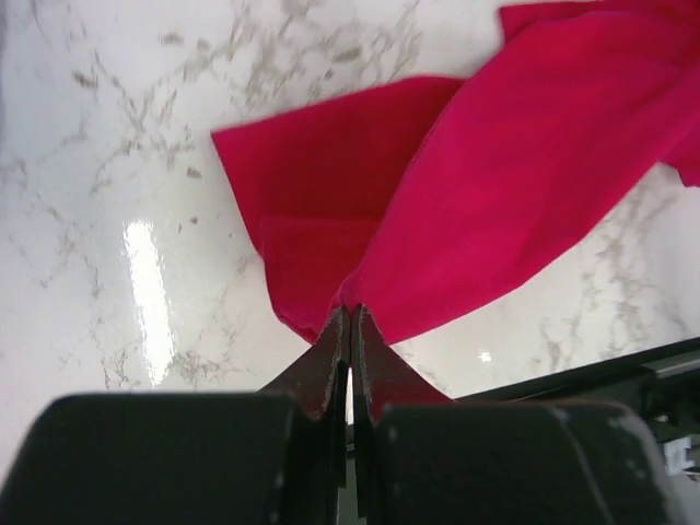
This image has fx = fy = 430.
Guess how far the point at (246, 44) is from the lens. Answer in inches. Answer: 12.1 in.
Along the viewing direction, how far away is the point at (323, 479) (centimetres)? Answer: 5.7 cm.
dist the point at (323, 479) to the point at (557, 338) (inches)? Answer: 16.4 in.
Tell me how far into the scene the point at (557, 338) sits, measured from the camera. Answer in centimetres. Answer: 41.9 cm.
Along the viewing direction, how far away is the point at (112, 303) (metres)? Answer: 0.297 m.
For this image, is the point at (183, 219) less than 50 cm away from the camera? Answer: Yes.
